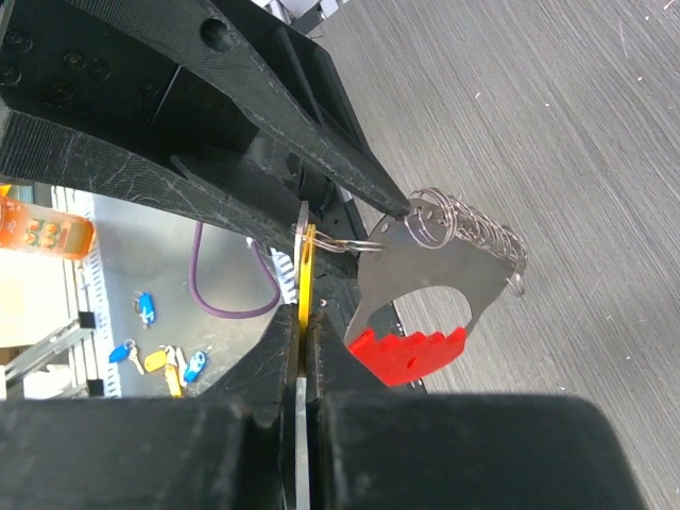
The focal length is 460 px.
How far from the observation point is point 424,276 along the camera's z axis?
180 millimetres

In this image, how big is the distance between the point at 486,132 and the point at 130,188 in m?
0.41

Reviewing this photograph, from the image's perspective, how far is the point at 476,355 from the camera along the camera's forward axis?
17.39 inches

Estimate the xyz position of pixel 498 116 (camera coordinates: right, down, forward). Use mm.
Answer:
(158, -139, 469)

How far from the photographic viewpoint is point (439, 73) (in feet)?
1.67

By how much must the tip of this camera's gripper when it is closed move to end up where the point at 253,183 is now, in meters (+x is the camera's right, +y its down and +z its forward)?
(-0.021, -0.047, 0.022)

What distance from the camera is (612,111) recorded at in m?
0.42

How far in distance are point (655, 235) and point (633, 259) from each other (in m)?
0.03

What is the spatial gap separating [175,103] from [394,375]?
148 millimetres

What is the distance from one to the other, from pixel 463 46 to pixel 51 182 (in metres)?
0.47

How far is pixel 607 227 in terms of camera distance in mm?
407

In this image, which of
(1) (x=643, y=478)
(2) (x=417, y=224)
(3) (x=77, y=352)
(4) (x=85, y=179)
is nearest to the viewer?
(4) (x=85, y=179)

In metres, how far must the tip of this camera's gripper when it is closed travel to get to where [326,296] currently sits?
0.38

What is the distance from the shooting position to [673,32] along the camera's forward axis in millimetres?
407

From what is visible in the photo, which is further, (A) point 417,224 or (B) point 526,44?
(B) point 526,44

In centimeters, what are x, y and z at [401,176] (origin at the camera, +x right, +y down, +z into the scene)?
(6.6, -8.6, 51.2)

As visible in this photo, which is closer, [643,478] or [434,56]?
[643,478]

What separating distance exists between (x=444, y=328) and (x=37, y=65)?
1.335 feet

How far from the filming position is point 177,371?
625 millimetres

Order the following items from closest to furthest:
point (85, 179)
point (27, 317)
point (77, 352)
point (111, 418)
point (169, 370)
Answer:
point (111, 418) < point (85, 179) < point (169, 370) < point (77, 352) < point (27, 317)

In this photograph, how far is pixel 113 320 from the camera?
719mm

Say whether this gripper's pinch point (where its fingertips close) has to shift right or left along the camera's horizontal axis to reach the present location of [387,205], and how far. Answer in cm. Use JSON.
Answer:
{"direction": "right", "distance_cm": 2.7}

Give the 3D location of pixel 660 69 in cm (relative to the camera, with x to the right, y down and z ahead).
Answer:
(27.3, -15.8, 40.7)

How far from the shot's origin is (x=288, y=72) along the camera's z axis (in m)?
0.16

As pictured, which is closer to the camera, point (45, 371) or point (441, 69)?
point (441, 69)

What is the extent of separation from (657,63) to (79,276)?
33.50 inches

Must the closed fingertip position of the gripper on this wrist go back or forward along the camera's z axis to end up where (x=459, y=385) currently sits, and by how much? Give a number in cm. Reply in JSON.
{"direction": "forward", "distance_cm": 29.6}
